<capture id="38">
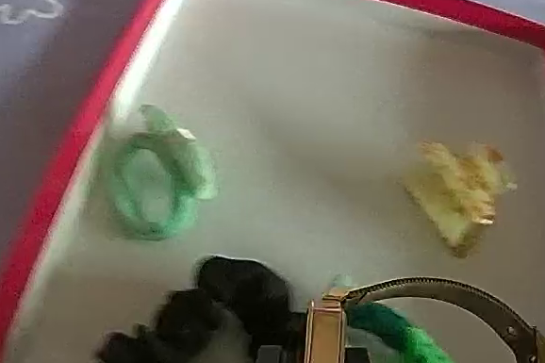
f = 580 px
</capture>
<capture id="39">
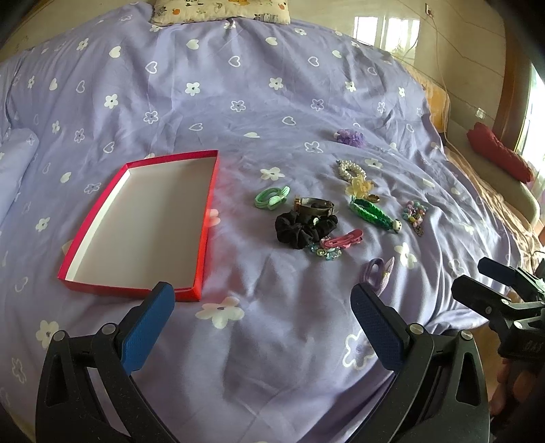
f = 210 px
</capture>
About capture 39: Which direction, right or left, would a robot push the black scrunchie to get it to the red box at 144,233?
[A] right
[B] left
B
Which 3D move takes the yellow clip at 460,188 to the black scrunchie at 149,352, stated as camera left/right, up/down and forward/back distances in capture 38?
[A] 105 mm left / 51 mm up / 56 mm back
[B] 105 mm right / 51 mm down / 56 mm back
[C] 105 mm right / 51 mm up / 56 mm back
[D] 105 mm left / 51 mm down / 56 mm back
D
